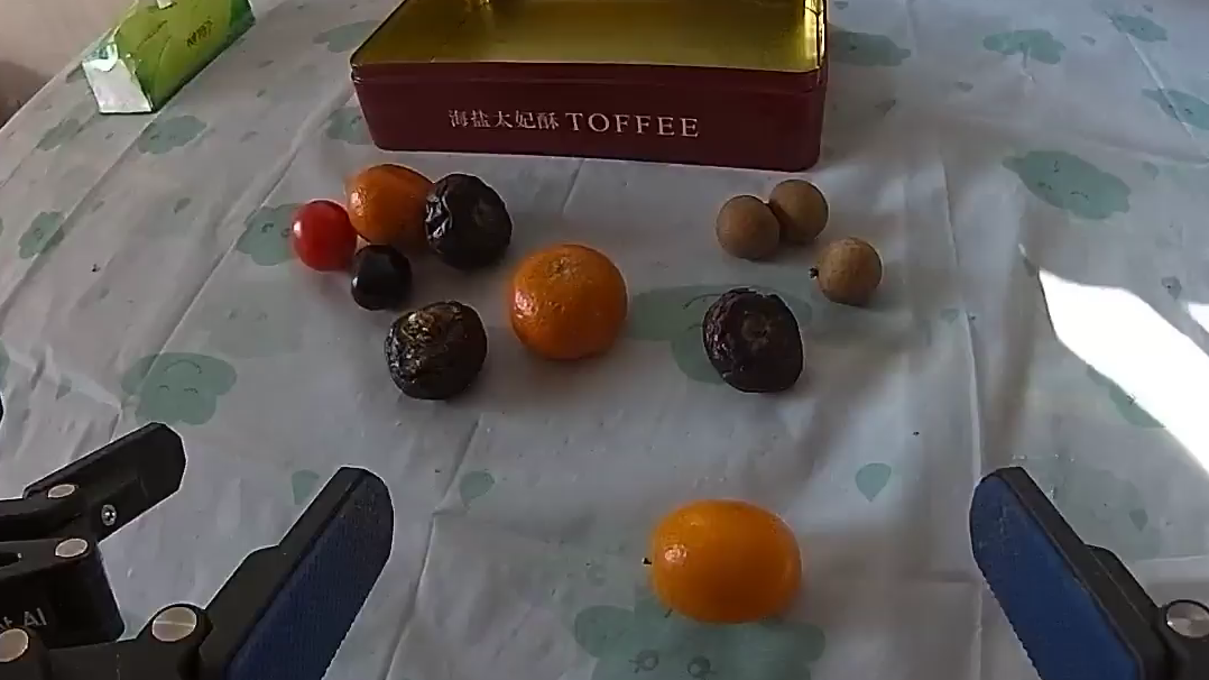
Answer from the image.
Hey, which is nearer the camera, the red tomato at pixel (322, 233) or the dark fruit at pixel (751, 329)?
the dark fruit
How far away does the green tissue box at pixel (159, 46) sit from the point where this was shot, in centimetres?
38.8 cm
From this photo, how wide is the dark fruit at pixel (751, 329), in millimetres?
33 mm
